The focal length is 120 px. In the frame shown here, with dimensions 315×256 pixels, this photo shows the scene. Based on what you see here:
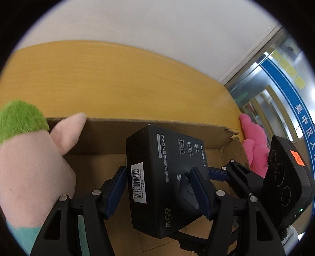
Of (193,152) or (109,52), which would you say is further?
(109,52)

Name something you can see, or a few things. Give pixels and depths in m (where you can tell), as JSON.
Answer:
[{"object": "open cardboard carton", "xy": [110, 138], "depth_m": 0.148}, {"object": "plush toy", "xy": [29, 157]}, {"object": "bright pink plush", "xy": [254, 145], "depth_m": 0.359}, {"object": "yellow table", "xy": [118, 79], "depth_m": 0.291}, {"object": "black charger box", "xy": [163, 177], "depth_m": 0.103}]

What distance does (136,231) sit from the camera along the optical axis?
0.459ft

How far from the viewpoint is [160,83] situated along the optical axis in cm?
36.8

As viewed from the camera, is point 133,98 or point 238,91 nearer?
point 133,98

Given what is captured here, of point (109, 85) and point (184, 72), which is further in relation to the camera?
point (184, 72)

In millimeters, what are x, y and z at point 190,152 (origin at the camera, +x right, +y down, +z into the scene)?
(38, 19, 138)

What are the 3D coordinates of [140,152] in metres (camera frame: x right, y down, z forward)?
(-0.017, 0.015, 0.113)

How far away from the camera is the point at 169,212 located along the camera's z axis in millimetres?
93

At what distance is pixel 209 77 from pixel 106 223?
867 millimetres

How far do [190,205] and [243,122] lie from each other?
538 millimetres

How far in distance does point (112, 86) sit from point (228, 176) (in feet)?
1.004

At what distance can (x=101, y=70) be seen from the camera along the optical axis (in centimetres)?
27.9

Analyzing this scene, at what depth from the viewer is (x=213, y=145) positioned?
274 millimetres

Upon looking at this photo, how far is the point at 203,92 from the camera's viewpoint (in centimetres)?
49.4

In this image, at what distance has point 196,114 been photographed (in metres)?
0.374

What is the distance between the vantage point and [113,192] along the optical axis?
7.9 cm

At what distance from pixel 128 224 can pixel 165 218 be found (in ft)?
0.312
